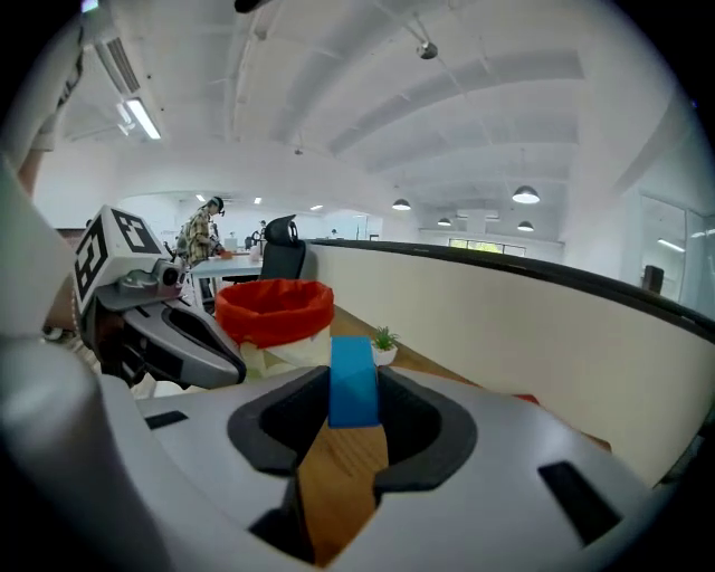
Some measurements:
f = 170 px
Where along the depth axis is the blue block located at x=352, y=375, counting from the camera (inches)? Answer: approx. 4 inches
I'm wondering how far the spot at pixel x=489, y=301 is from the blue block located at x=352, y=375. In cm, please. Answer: approx. 33 centimeters
